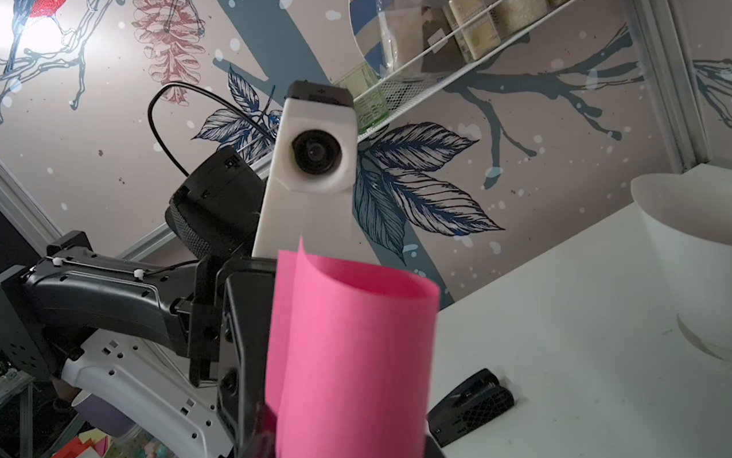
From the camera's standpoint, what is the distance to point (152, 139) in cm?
63.2

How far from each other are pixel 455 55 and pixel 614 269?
0.356m

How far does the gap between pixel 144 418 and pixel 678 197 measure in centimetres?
57.5

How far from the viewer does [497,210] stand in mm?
725

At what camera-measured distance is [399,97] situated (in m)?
0.555

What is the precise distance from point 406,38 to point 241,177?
15.00 inches

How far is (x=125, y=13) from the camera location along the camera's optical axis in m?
0.577

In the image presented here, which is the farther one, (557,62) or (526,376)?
(557,62)

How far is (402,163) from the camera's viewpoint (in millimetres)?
688

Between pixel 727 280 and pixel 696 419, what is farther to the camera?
pixel 696 419

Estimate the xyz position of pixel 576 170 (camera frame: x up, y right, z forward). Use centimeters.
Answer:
(9.6, 36.8, 71.2)

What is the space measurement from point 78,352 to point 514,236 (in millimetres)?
684

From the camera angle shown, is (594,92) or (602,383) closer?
(602,383)

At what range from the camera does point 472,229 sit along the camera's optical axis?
73.3 cm

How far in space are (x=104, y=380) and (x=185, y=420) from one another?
9.0cm

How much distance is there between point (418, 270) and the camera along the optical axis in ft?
2.462

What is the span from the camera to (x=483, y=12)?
51.4 cm

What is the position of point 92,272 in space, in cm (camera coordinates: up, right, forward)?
(-3.5, -23.4, 31.2)

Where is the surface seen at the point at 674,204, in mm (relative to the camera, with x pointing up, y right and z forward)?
(22, 297, 399)

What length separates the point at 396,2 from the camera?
0.517 m

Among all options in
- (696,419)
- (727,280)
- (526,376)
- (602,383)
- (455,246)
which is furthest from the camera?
(455,246)

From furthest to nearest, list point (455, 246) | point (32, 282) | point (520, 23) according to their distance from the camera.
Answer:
1. point (455, 246)
2. point (520, 23)
3. point (32, 282)

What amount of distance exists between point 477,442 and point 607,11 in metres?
0.630
